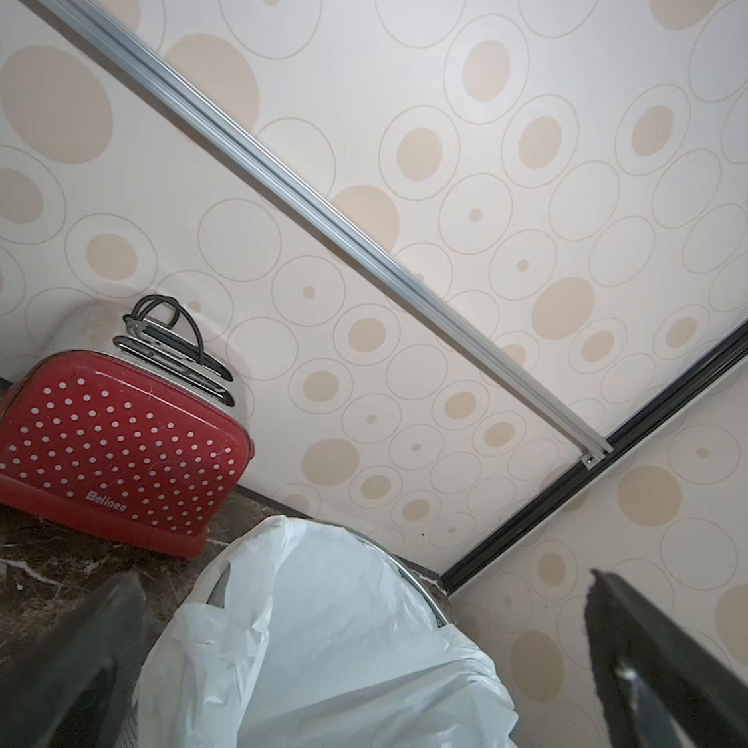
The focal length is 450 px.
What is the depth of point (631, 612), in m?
0.075
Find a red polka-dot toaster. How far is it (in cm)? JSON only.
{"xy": [113, 444], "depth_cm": 47.5}
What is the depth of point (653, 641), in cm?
6.9
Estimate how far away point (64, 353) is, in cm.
44.6
